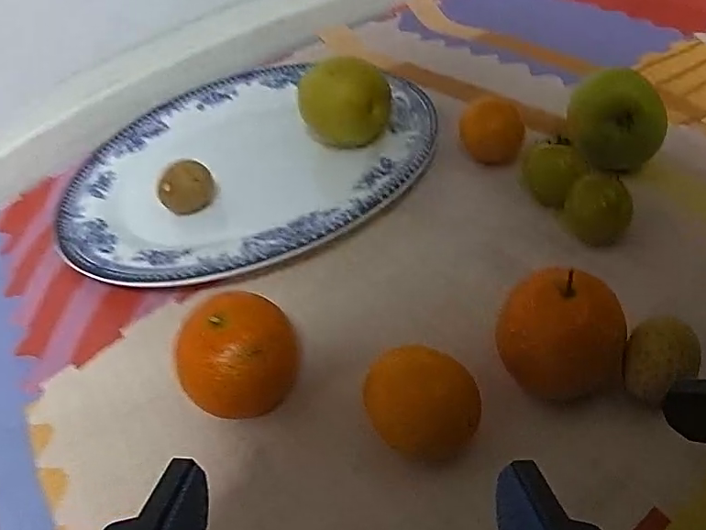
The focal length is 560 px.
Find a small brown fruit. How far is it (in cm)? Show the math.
Pixel: (186, 185)
Opposite edges: (166, 208), (206, 168)
Size in pixels = √((206 − 166)² + (208 − 168)²) = 57 px
True size ≈ 2.8 cm
Distance from the camera = focal length × true size / size in pixels = 560 × 2.8 / 57 = 27.5 cm
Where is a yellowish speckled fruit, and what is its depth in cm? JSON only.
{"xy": [661, 358], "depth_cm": 14.9}
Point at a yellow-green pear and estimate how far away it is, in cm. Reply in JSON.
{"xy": [344, 101], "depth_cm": 26.7}
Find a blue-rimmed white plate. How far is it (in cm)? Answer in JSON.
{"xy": [137, 251], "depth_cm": 25.2}
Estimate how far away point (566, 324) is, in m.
0.15
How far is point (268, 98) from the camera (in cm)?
35.3
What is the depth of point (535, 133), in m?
0.28
